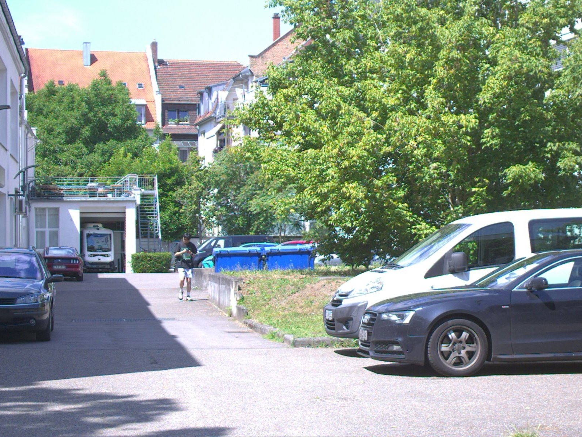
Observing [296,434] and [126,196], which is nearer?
[296,434]

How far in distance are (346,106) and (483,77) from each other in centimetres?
279

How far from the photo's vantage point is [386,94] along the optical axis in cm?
2472

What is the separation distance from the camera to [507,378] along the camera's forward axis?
13.8 m

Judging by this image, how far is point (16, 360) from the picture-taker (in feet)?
52.1

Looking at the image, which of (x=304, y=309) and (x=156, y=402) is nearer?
(x=156, y=402)

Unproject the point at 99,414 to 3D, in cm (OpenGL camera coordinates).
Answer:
(-164, -167, -1072)

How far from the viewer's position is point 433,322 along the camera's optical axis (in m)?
13.2

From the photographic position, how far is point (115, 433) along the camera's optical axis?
9.43 m

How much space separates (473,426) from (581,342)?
13.1 ft

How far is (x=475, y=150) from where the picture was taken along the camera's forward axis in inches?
949

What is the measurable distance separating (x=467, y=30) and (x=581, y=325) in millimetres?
11148

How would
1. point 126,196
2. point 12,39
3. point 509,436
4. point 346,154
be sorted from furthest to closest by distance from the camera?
point 126,196 → point 12,39 → point 346,154 → point 509,436

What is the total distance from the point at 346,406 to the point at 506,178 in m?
13.9

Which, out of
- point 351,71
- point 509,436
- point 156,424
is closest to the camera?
point 509,436

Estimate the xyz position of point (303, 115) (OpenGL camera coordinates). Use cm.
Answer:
(29, 227, -2773)

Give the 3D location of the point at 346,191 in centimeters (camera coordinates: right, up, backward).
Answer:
(109, 54, -2463)

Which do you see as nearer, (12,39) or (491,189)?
(491,189)

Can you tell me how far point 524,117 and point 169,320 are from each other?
27.2 feet

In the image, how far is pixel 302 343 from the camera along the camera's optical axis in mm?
17969

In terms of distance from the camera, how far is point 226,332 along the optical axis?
74.5ft

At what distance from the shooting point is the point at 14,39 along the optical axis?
40.1m

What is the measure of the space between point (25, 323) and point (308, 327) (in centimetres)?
497
